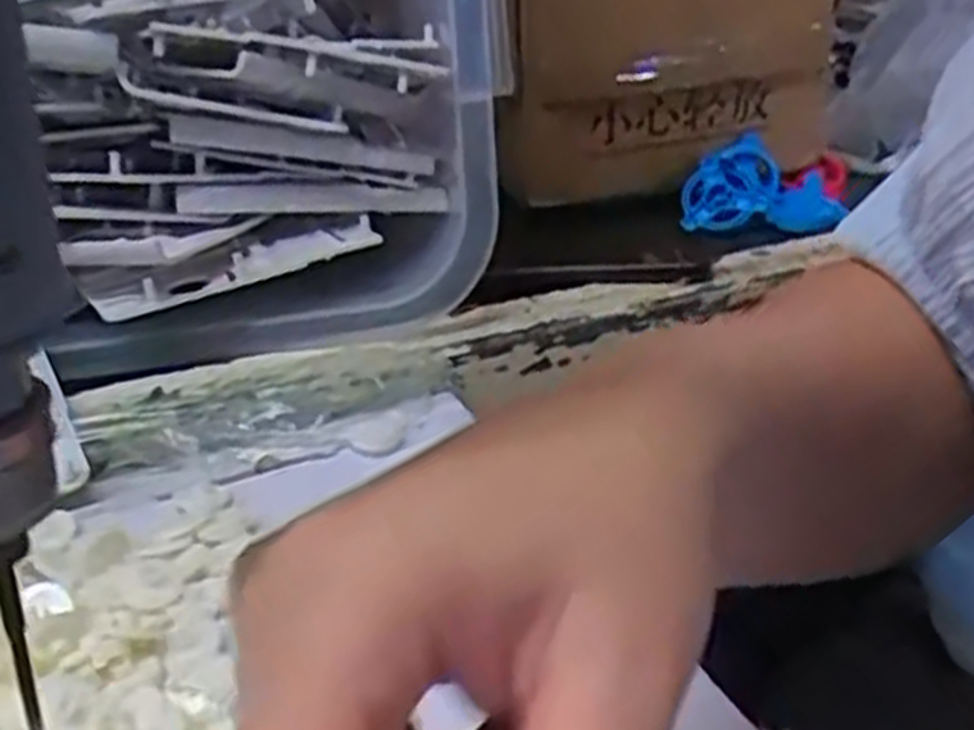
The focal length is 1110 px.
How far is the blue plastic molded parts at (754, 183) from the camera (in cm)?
74.5
